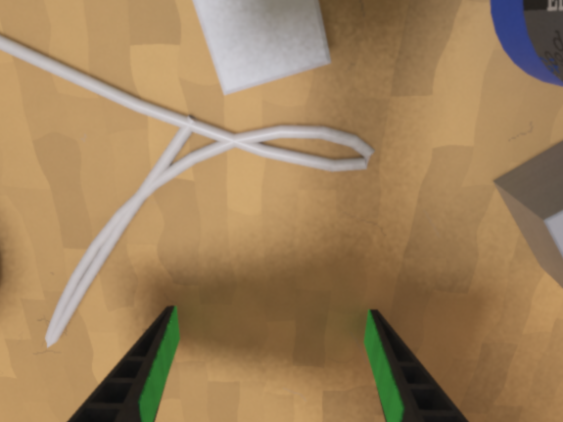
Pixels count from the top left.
**distance camera the block @ (259, 28)
In cm, please. Round it.**
8 centimeters

**I'm trying to tell which is farther from the camera, the spot at pixel (180, 18) or the spot at pixel (13, 396).**
the spot at pixel (13, 396)

**Check whether the distance from the camera to the spot at pixel (330, 339) is below 10 centimeters. Write 1 for yes and 0 for no.**
0

**What distance separates the spot at pixel (215, 314) from the camera (cm)? Round it.**
14 centimeters

**Report the depth value at the spot at pixel (80, 225). In cm, please. Round it.**
13 centimeters

**Check whether the distance from the camera to the spot at pixel (386, 300) exceeds 30 centimeters. Write 1 for yes and 0 for no.**
0

